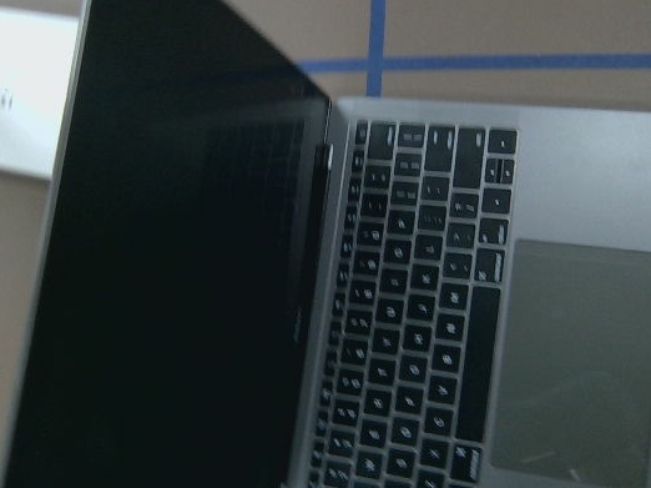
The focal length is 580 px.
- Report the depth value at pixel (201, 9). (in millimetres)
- 226 millimetres.
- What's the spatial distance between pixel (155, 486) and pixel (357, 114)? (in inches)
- 10.0 inches.
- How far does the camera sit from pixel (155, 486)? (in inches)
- 9.4 inches.
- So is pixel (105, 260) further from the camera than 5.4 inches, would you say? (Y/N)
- Y.
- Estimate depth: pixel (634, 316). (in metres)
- 0.343 metres.
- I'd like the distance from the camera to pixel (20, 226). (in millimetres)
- 425 millimetres.
